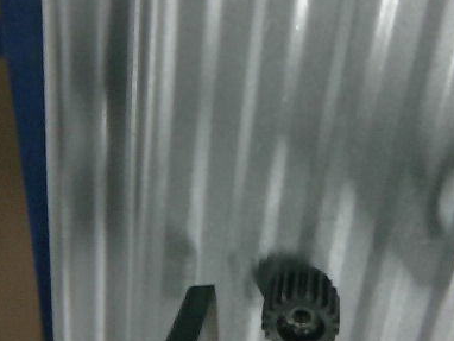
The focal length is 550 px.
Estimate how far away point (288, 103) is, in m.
0.139
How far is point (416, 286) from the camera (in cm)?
16.0
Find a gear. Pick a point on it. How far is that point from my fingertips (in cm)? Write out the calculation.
Where the fingertips would meet: pixel (339, 308), depth ≈ 16.0 cm
Gear: pixel (300, 311), depth ≈ 15.3 cm
Forward = object depth − fingertip depth = 15.3 − 16.0 = -0.7 cm
Right of the fingertips ≈ -1.1 cm
Down from the fingertips ≈ -0.1 cm
Straight-line distance = √(forward² + right² + down²) = √((-0.7)² + (-1.1)² + (-0.1)²) = 1.3 cm
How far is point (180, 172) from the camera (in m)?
0.146
